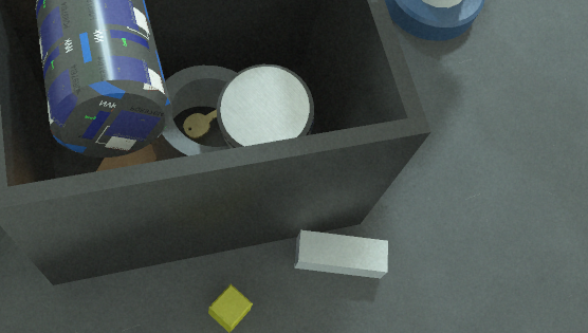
For the jar at (x=99, y=58) and the block at (x=230, y=308), which is farther from the camera?
=> Of the pair the jar at (x=99, y=58) and the block at (x=230, y=308), the one farther out is the block.
For the key at (x=199, y=124) and the surface at (x=159, y=187), which is farther from the camera?
=> Of the pair the key at (x=199, y=124) and the surface at (x=159, y=187), the one farther out is the key at (x=199, y=124).
For the surface at (x=207, y=136) and the surface at (x=109, y=250), which is farther from the camera?
=> Of the pair the surface at (x=207, y=136) and the surface at (x=109, y=250), the one farther out is the surface at (x=207, y=136).
For the surface at (x=134, y=69) and the surface at (x=228, y=100), which is farther from the camera?
=> Of the pair the surface at (x=134, y=69) and the surface at (x=228, y=100), the one farther out is the surface at (x=228, y=100).
How far is the key at (x=199, y=124) away from the block at (x=230, y=308) in mm?
=> The distance from the key at (x=199, y=124) to the block at (x=230, y=308) is 186 mm.
Estimate the camera's range to the surface at (x=103, y=259). Measure in mm.
=> From the viewpoint of this photo, the surface at (x=103, y=259) is 575 mm away.
